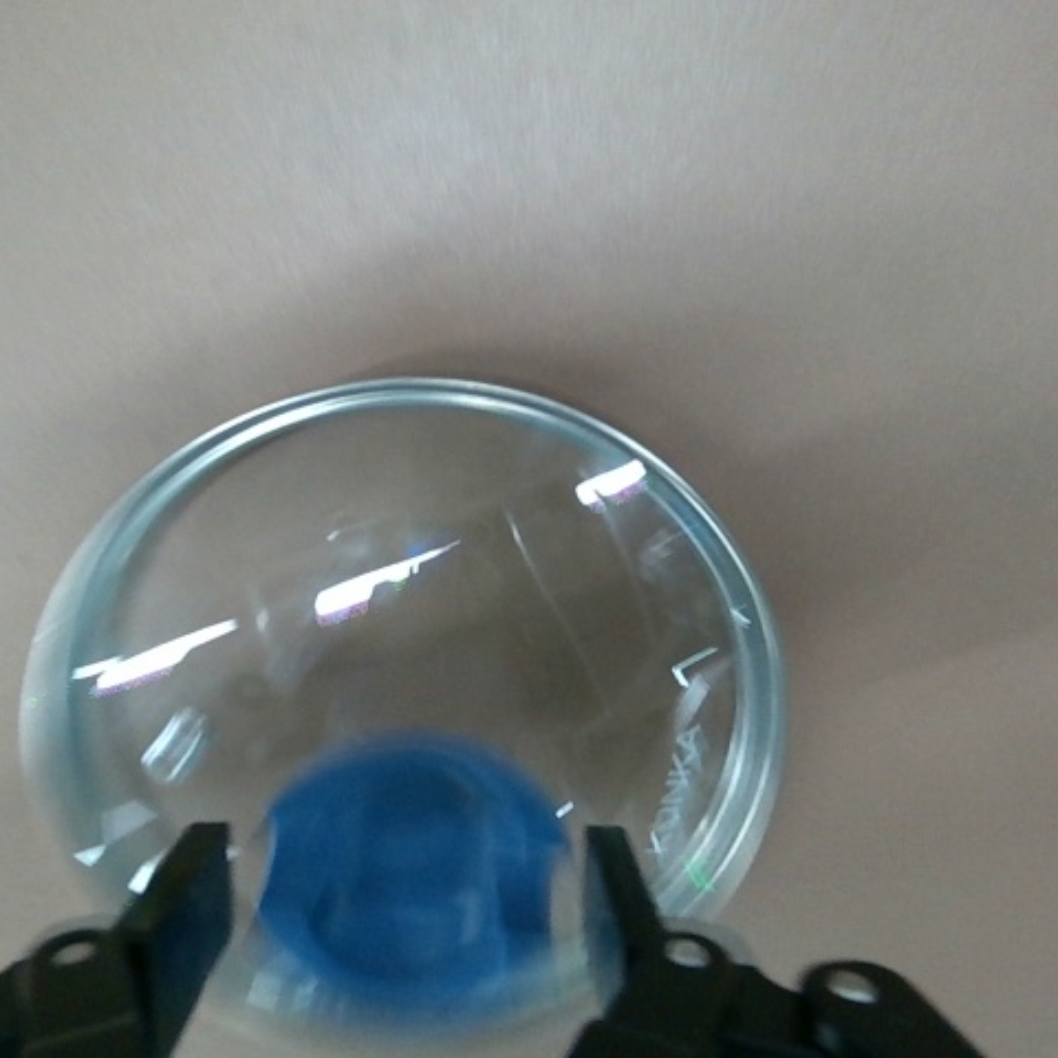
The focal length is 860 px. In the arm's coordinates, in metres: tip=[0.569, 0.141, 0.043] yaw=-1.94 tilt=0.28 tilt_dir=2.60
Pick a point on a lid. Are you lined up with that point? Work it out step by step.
Lid: pixel (411, 574)
Where the gripper would land: (407, 861)
Gap right in the image ≈ -0.003 m
Gap up in the image ≈ 0.038 m
Image right, in the arm's axes = (cos(yaw), sin(yaw)) = (cos(-1.94), sin(-1.94)) = (-0.361, -0.933)
Image up, in the arm's axes = (-sin(yaw), cos(yaw)) = (0.933, -0.361)
Move = gap right × image right + gap up × image up = -0.003 × (-0.361, -0.933) + 0.038 × (0.933, -0.361) = (0.037, -0.011) m
Target = tip + move = (0.569, 0.141) + (0.037, -0.011) = (0.606, 0.130) m
Length of the move = √(0.037² + (-0.011)²) = 0.039 m
Lined up (within 0.02 m)? 0.039 ≥ 0.02, so no
